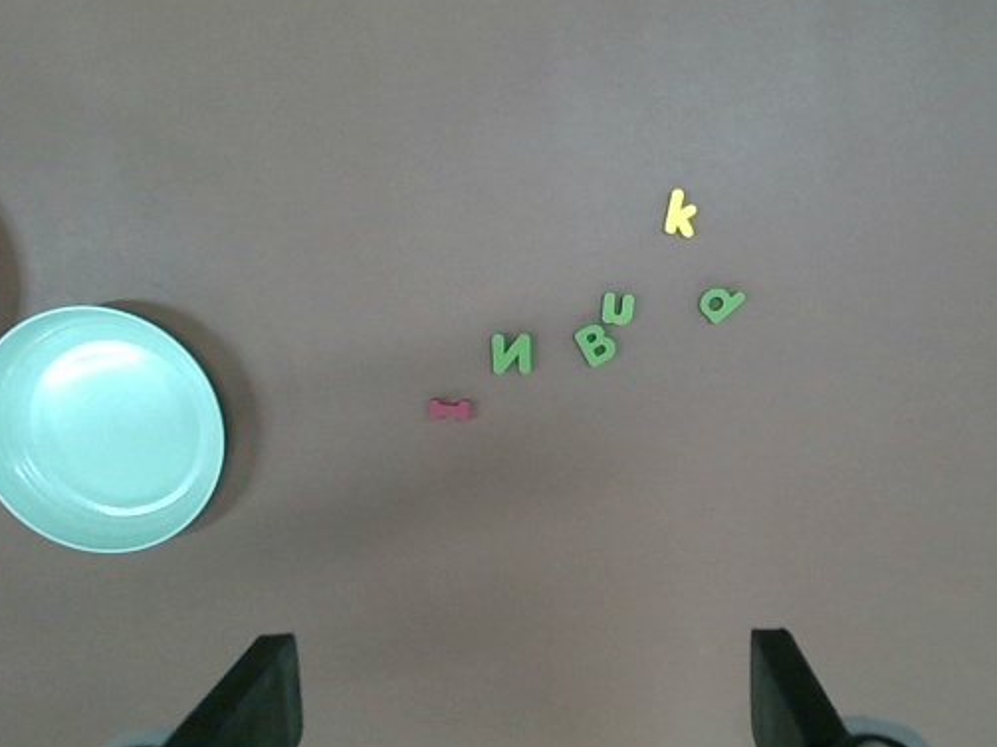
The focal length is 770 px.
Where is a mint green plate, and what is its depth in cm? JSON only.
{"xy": [94, 415], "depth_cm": 61.2}
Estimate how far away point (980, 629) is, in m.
0.65
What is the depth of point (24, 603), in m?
0.65
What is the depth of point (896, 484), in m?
0.62
